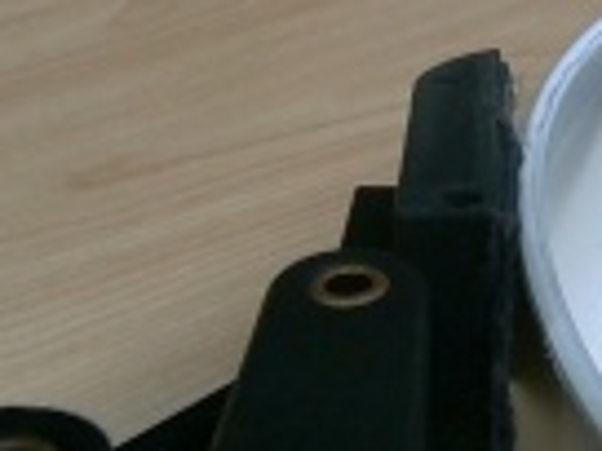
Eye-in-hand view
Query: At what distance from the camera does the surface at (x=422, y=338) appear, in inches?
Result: 2.6 inches.
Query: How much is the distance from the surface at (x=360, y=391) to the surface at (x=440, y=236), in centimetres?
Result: 1.9 centimetres.
